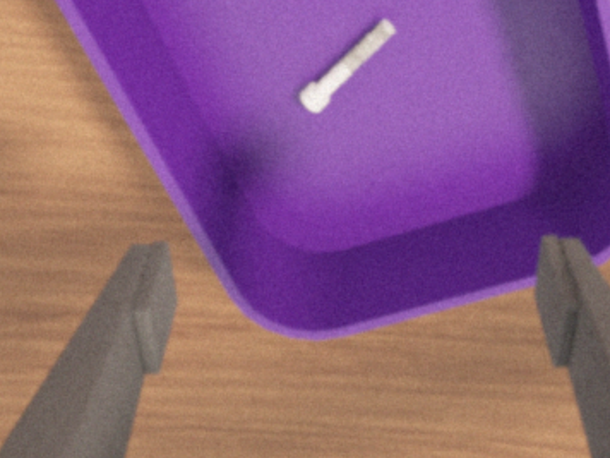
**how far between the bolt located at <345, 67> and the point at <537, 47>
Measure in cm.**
4.7 cm

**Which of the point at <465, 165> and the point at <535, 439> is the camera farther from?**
the point at <535, 439>

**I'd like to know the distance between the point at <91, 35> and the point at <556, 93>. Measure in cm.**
11.0 cm

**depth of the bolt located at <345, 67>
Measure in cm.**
20.1 cm

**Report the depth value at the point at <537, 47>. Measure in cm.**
19.9 cm

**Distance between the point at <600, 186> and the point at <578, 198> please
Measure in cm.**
0.7 cm

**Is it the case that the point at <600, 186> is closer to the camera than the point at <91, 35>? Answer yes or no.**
no

